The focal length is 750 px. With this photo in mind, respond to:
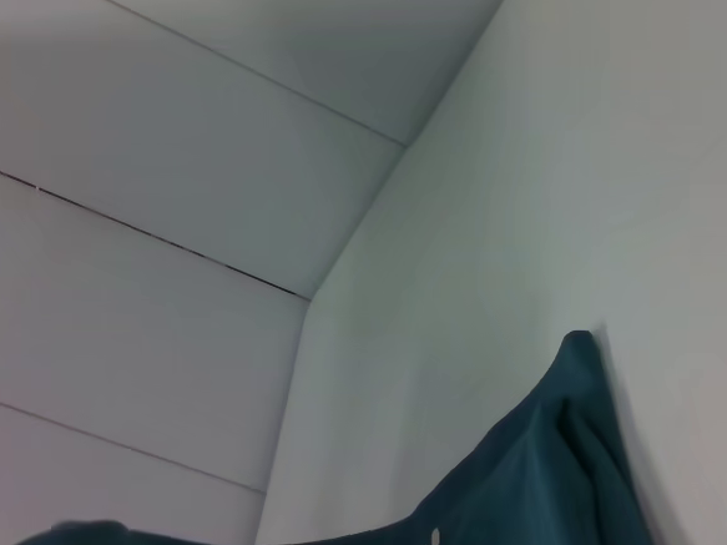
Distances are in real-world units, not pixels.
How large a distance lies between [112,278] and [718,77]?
0.97 m

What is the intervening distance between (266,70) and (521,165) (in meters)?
0.52

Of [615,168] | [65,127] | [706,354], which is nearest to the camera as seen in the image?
[706,354]

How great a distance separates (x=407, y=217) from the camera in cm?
95.6

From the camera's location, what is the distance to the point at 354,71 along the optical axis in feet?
3.44

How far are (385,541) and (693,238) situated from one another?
27.2 cm

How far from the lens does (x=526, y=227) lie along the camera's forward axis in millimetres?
584

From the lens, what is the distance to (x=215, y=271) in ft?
4.22

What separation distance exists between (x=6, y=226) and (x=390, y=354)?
686 millimetres

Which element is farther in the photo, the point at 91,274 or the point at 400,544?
the point at 91,274

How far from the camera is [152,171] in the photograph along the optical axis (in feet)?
3.84

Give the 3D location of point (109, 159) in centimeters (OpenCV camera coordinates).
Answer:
(-38.5, -17.2, 115.9)

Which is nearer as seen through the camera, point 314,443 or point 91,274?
point 314,443

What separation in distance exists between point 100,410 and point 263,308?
0.34 metres

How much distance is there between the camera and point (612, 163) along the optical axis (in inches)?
19.43

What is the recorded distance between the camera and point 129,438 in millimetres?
1039

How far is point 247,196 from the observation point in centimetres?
119.7

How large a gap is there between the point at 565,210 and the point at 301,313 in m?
0.84

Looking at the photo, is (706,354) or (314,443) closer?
(706,354)

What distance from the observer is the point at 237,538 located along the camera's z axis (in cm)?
102.6

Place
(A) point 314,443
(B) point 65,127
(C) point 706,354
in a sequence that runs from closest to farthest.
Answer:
(C) point 706,354 < (A) point 314,443 < (B) point 65,127

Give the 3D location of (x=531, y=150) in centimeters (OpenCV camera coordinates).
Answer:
(14.4, -10.5, 64.4)

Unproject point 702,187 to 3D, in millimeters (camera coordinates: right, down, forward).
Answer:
(175, -44, 390)
